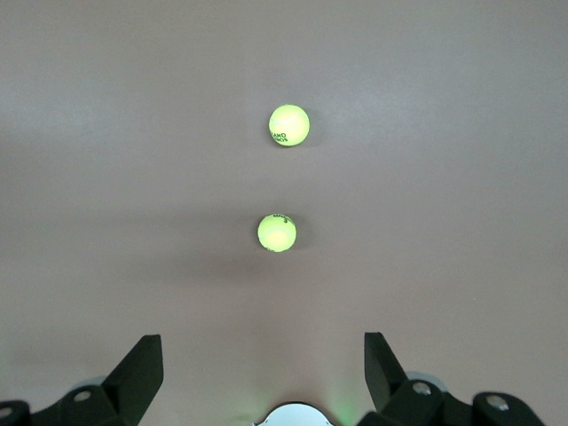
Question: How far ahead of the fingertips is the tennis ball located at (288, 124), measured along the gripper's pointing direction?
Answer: 41.1 cm from the fingertips.

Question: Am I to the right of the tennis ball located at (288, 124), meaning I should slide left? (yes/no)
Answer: No

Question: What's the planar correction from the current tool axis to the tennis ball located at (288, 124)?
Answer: It's 1.9 cm to the right and 15.8 cm up in the gripper's frame.

